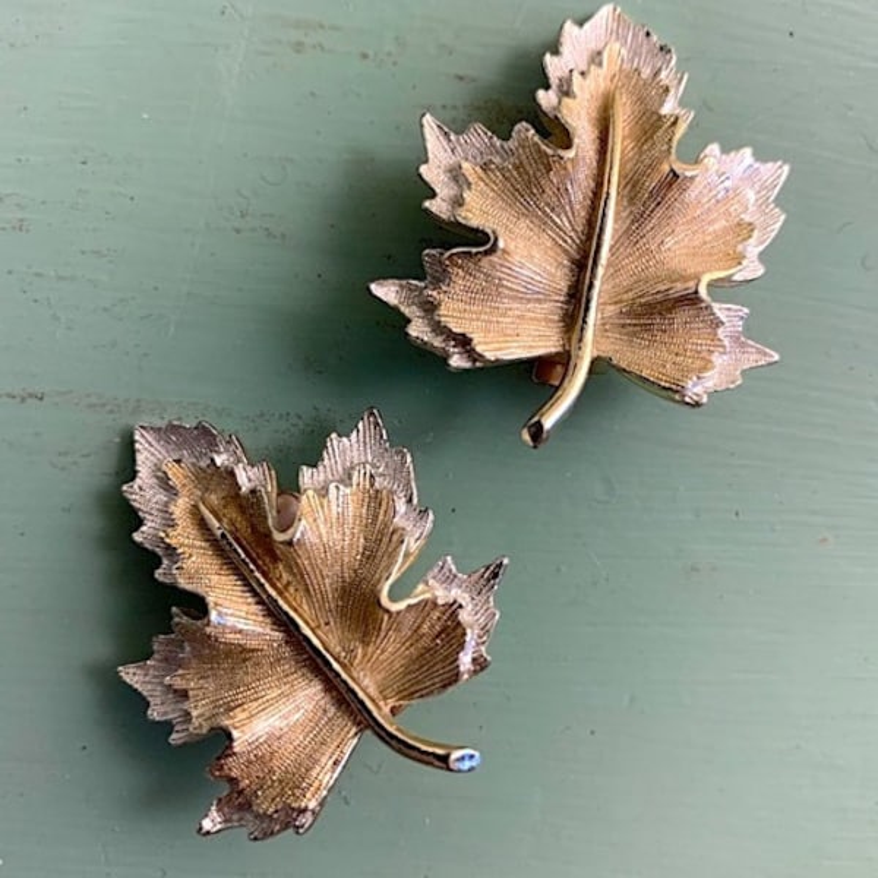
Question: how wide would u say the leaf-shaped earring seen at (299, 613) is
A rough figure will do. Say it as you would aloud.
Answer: Three centimetres.

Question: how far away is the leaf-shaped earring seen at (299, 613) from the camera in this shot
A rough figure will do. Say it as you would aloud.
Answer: Fourteen centimetres.

